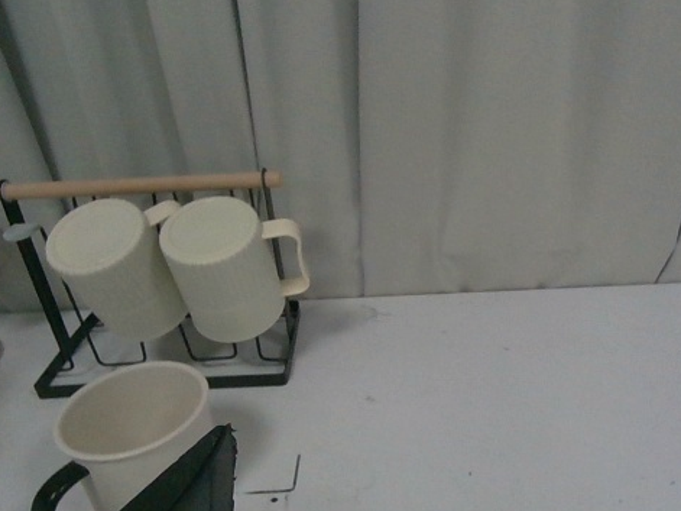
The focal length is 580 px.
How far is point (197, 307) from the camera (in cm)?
45.0
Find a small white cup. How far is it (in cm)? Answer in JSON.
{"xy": [101, 248], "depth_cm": 41.7}
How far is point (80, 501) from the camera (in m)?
0.406
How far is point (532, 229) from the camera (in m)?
0.599
